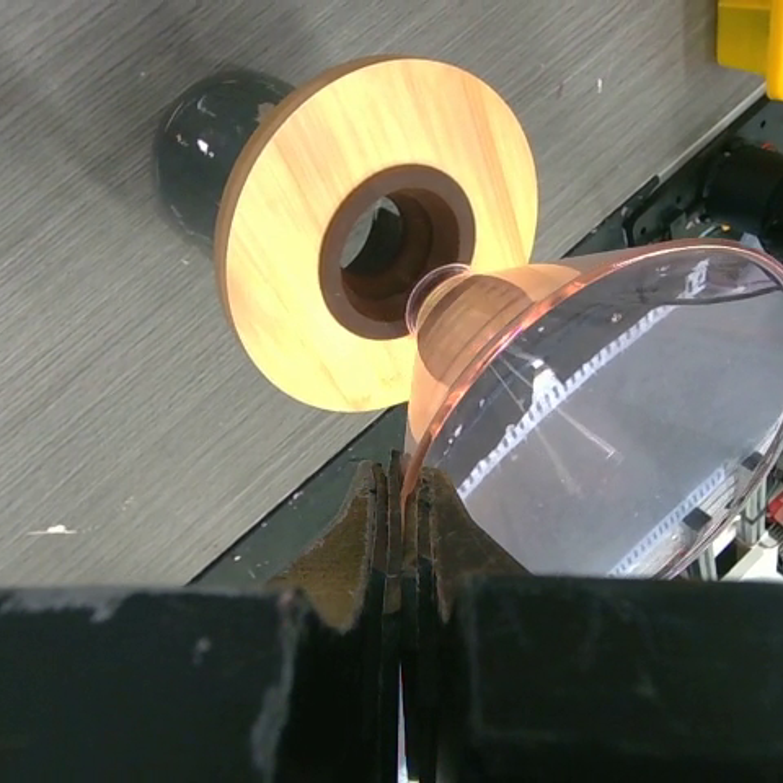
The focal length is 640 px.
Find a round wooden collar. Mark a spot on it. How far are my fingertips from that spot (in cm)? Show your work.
Where the fingertips would meet: pixel (404, 473), depth ≈ 14.9 cm
Round wooden collar: pixel (408, 131), depth ≈ 19.3 cm
Forward = object depth - fingertip depth = 19.3 - 14.9 = 4.4 cm
Right of the fingertips ≈ 0.0 cm
Down from the fingertips ≈ -9.8 cm
Straight-line distance = sqrt(forward^2 + right^2 + down^2) = sqrt(4.4^2 + 0.0^2 + (-9.8)^2) = 10.7 cm
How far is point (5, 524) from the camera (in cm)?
33.3
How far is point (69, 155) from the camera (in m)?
0.269
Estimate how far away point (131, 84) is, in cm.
26.8
